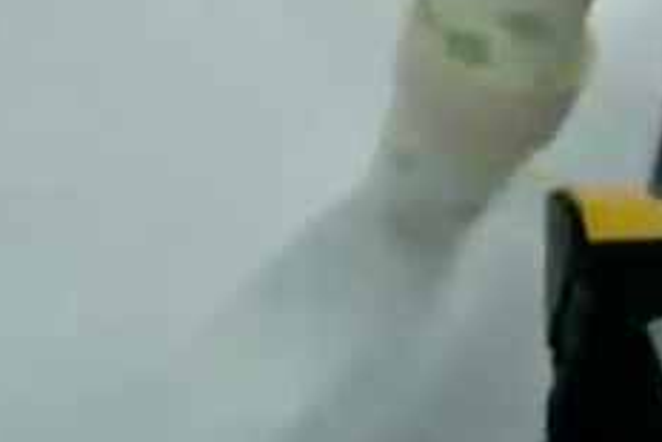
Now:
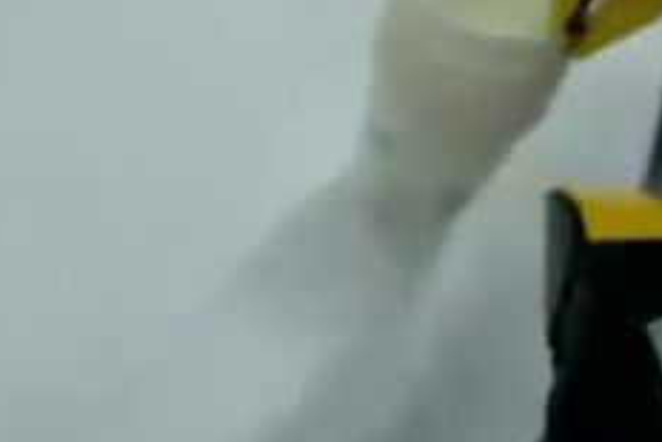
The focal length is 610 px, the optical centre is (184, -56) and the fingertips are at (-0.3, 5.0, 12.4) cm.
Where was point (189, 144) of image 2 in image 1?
[206, 158]
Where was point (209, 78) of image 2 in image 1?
[225, 94]
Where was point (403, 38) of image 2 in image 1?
[424, 52]
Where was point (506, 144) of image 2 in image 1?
[521, 156]
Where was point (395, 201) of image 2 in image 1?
[411, 213]
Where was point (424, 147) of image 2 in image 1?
[442, 163]
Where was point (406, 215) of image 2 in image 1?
[422, 227]
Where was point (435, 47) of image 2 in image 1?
[455, 52]
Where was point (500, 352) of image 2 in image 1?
[507, 356]
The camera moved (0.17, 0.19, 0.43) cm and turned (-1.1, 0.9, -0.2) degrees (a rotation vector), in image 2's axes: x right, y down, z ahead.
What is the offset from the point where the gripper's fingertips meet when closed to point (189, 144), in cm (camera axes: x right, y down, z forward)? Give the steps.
Match in image 1: (206, 158)
Lens distortion: small
Without the rotation = (206, 158) rotated by (1.1, -0.9, 0.2) degrees = (196, 145)
Parallax in x = 196 - 189 = 7 px, too small to triangulate
Depth by eye ≈ 27.1 cm
Right of the camera ≈ 0.3 cm
Down from the camera ≈ 9.2 cm
Offset = (right, down, depth) - fingertips = (0.3, 9.2, 27.1) - (-0.3, 5.0, 12.4) = (0.6, 4.2, 14.7) cm
If I closed now, would that point be between the fingertips? no
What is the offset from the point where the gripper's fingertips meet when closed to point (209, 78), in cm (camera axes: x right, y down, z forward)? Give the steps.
Match in image 1: (225, 94)
Lens distortion: small
Without the rotation = (225, 94) rotated by (1.1, -0.9, 0.2) degrees = (215, 82)
Parallax in x = 215 - 209 = 6 px, too small to triangulate
Depth by eye ≈ 30.9 cm
Right of the camera = (x - centre x) · depth / focal length = (209 - 184) · 30.9 / 610 = 1.3 cm
Down from the camera = (y - centre y) · depth / focal length = (78 - (-56)) · 30.9 / 610 = 6.8 cm
Offset = (right, down, depth) - fingertips = (1.3, 6.8, 30.9) - (-0.3, 5.0, 12.4) = (1.6, 1.8, 18.5) cm
If I closed now, would that point be between the fingertips? no
